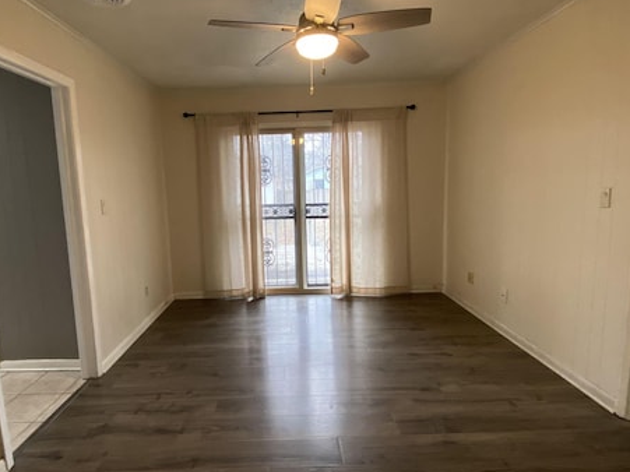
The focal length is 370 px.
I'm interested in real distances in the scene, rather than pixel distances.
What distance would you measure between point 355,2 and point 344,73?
58.9 inches

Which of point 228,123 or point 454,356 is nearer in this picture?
point 454,356

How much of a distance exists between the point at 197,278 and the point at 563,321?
11.6 ft

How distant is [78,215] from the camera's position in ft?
7.97

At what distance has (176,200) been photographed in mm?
4237

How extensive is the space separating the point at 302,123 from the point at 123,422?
3363mm

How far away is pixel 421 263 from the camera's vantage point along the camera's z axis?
4546mm

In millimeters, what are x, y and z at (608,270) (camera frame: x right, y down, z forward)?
(1655, 195, 2283)

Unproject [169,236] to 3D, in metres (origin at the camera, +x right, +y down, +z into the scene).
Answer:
(-1.74, 0.01, 4.27)

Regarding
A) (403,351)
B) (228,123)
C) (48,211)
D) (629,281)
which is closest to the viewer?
(629,281)

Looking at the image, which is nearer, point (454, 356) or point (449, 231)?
point (454, 356)

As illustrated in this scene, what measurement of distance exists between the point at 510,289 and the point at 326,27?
256 cm

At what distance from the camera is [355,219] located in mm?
4317

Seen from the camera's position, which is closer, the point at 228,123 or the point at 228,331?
the point at 228,331

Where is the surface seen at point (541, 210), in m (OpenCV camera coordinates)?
(1.60, -0.19, 2.82)

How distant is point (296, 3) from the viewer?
219 cm

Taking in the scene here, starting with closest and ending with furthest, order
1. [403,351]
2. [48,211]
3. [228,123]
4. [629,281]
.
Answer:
[629,281] → [48,211] → [403,351] → [228,123]

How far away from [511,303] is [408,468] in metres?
1.93

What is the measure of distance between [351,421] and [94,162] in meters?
2.48

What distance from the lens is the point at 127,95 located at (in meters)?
3.24

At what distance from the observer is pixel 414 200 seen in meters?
4.42

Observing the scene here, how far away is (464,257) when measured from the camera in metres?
4.06

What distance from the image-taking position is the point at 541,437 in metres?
2.05
